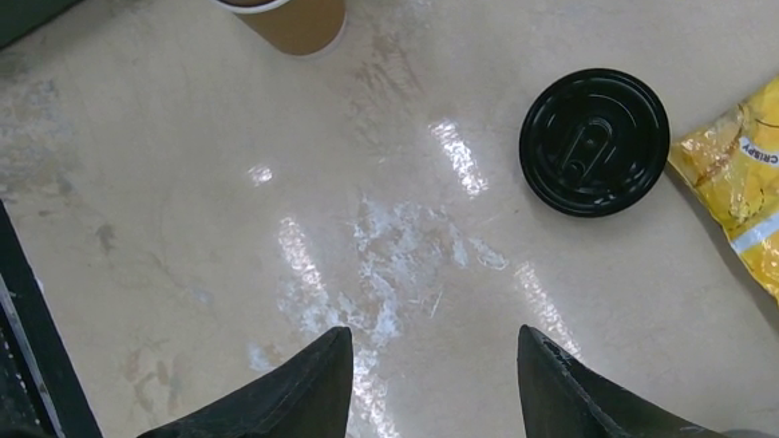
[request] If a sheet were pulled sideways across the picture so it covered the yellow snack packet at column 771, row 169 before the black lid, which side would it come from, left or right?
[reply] right
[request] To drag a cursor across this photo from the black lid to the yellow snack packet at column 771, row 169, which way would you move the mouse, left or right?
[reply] right
